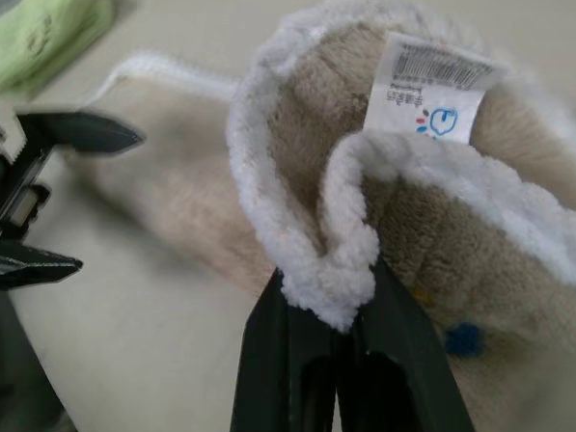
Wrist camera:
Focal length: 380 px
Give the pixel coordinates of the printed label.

(430,89)

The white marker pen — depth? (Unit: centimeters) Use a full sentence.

I don't see a white marker pen.

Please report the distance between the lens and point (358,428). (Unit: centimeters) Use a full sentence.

From the viewpoint of this photo, point (358,428) is 6.4 cm away.

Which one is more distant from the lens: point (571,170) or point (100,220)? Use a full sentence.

Depth comparison of point (571,170) and point (100,220): the farther is point (100,220).

